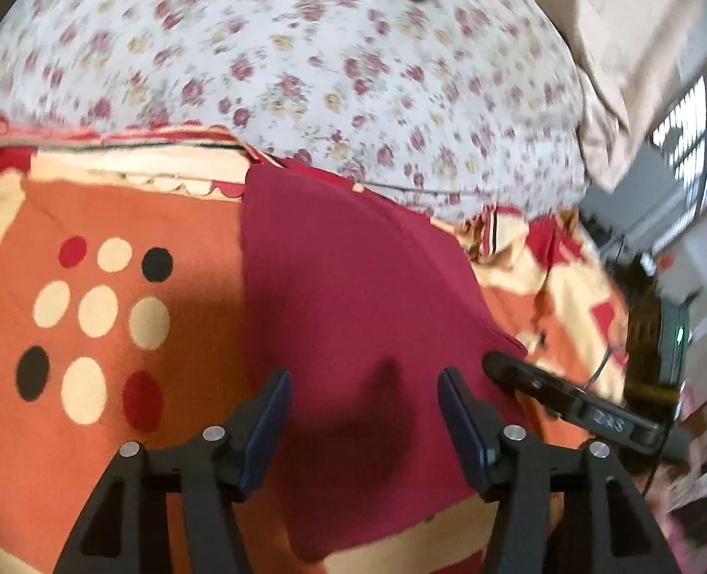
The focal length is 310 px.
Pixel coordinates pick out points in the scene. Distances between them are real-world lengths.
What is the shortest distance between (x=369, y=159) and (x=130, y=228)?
0.296 metres

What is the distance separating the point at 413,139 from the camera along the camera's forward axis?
0.392 metres

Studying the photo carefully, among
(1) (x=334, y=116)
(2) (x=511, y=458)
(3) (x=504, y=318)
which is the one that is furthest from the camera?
(3) (x=504, y=318)

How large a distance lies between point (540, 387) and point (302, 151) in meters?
0.338

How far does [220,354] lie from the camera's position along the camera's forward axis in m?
0.169

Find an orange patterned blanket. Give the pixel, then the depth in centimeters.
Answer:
(119, 200), 20.7 centimeters

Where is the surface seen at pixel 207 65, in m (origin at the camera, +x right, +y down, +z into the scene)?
(-0.163, -0.243, 0.240)

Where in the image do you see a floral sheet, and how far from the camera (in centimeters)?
[288, 56], 27.4 centimeters

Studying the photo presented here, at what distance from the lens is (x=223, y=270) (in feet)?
0.708

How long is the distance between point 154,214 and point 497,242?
19.17 inches

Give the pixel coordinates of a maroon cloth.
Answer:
(362, 279)

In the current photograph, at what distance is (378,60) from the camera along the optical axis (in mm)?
322

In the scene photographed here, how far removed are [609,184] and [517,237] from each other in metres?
0.511

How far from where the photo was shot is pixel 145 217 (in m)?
0.212

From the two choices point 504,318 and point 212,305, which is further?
point 504,318

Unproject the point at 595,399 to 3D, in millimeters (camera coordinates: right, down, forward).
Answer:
(136, 63, 123)

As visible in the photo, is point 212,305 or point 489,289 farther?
point 489,289

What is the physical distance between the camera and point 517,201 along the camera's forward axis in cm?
53.3

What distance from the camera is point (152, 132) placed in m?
0.247

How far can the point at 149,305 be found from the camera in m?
0.165
